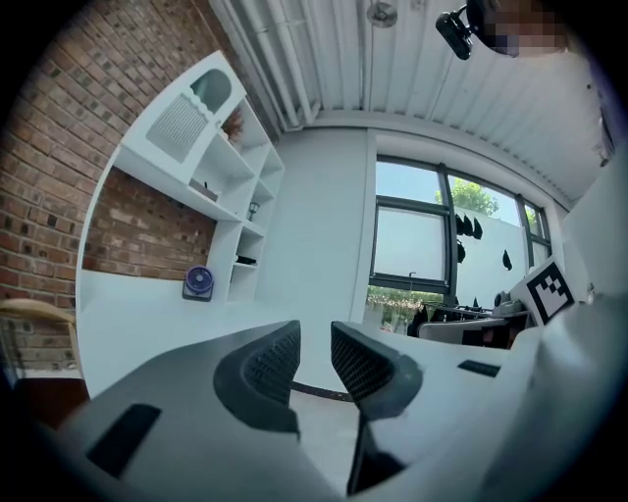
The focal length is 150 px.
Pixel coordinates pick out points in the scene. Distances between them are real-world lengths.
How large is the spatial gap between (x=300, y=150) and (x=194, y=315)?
1.704 metres

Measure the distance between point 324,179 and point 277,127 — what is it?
40.10 inches

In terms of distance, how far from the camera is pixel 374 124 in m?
1.308

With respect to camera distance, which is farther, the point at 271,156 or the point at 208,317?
the point at 271,156

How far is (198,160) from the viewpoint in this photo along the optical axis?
463 millimetres

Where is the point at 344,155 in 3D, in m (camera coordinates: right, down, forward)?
(0.292, -0.948, 1.351)

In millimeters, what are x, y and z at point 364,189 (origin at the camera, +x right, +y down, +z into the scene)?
(428, -521, 1230)

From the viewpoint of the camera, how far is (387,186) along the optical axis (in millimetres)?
1567

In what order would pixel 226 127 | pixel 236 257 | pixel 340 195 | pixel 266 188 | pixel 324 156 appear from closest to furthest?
pixel 226 127, pixel 236 257, pixel 266 188, pixel 340 195, pixel 324 156

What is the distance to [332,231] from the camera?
117.6 cm

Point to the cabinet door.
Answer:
(183,121)

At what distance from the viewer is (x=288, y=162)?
4.699 ft

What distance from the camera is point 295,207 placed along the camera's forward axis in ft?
4.174

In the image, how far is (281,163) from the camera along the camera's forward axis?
1.146 meters

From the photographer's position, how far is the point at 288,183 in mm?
1352

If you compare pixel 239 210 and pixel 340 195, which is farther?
pixel 340 195

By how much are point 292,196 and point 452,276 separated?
5.814 feet

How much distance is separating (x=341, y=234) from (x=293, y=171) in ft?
2.722
